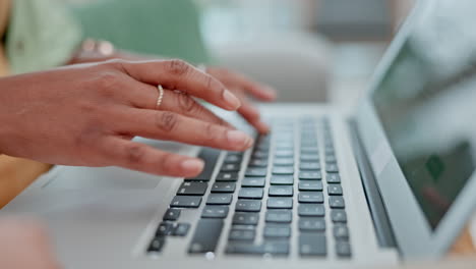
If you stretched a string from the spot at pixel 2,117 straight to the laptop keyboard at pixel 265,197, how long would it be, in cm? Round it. Roughly 19 centimeters.
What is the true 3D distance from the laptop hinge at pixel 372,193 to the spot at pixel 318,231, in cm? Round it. Roughly 8 centimeters in a straight line.
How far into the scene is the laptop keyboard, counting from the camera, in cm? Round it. I'd estimate 49 centimeters.
